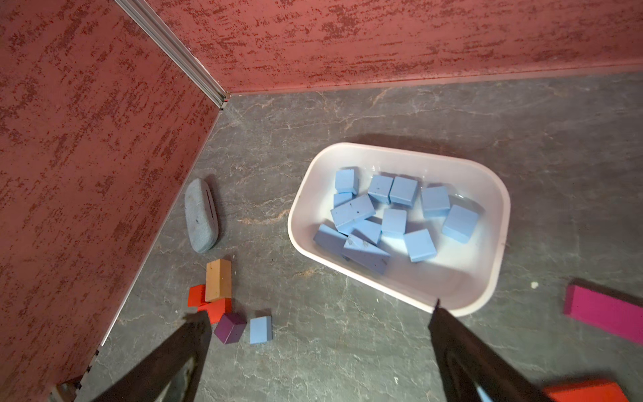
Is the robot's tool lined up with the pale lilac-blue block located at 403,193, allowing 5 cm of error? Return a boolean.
False
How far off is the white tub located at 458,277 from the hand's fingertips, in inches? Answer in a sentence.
The white tub located at 458,277 is located 10 in from the end effector's fingertips.
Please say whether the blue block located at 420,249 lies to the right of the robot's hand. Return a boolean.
True
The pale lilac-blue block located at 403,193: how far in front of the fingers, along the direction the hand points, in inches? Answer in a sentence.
The fingertips would come level with the pale lilac-blue block located at 403,193 after a forward move of 8 in.
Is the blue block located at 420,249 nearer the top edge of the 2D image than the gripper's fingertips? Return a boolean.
True.
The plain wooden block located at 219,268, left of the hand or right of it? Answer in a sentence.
To bring the tool in line with the plain wooden block located at 219,268, nudge it left.
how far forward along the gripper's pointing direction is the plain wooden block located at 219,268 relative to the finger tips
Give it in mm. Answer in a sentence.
Along the gripper's pointing direction, the plain wooden block located at 219,268 lies ahead of the fingertips by 226 mm.
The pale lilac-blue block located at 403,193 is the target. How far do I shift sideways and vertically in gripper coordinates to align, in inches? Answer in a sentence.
The sideways and vertical offset from the gripper's axis to the pale lilac-blue block located at 403,193 is 4 in to the right and 2 in down.
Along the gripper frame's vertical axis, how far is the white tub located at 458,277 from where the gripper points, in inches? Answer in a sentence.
In gripper coordinates, the vertical correction needed to align with the white tub located at 458,277 is 4 in down.
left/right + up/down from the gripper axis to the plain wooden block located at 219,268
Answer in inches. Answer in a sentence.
The in-plane displacement from the gripper axis to the plain wooden block located at 219,268 amounts to 7 in to the left and 7 in down.
